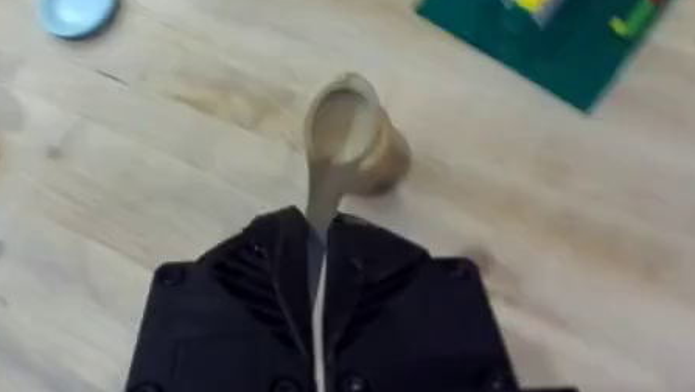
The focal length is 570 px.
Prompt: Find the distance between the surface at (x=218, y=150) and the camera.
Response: 0.47 meters

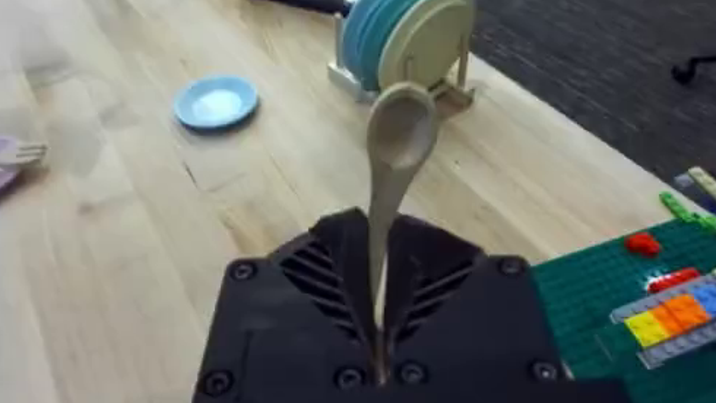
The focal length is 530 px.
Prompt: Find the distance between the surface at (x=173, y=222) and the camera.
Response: 0.42 meters

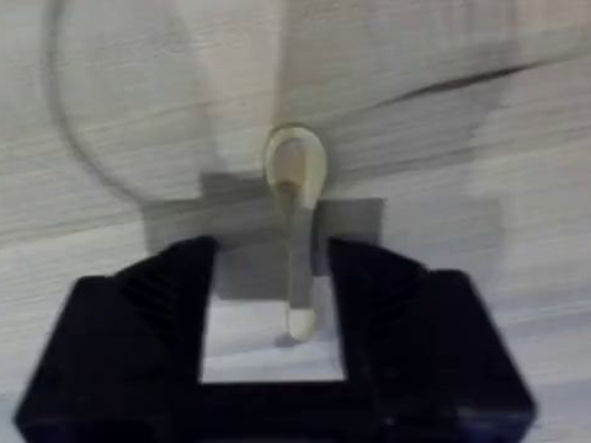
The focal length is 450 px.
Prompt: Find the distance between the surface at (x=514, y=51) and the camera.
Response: 0.17 meters

